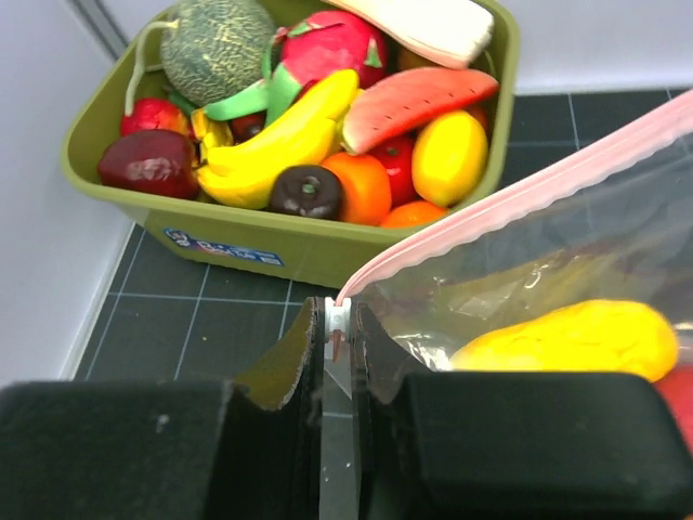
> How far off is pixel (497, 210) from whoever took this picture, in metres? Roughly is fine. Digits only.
0.16
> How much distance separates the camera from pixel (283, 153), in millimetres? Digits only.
347
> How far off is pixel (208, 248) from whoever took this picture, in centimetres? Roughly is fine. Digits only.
42
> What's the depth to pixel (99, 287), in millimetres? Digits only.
503
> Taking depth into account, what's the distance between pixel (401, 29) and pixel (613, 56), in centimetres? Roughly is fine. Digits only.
30
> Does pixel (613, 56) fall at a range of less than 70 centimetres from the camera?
yes
